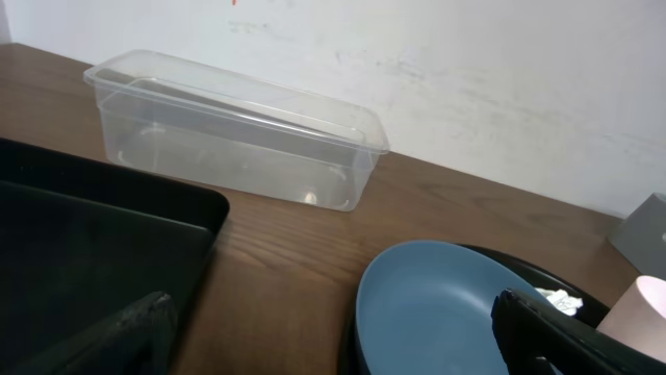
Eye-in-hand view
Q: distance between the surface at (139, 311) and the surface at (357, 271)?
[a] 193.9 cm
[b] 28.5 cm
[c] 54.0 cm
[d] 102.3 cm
b
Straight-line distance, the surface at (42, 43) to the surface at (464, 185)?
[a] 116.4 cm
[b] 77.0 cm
b
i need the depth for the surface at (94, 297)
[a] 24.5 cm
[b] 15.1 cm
a
